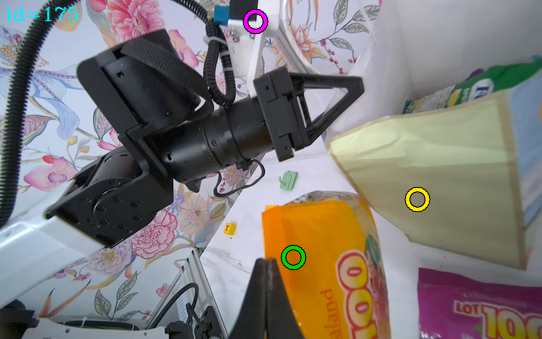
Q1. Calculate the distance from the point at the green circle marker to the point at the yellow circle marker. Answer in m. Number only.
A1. 0.156

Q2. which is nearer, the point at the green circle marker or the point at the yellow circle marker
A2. point at the green circle marker

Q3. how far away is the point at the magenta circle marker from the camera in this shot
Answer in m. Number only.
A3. 0.166

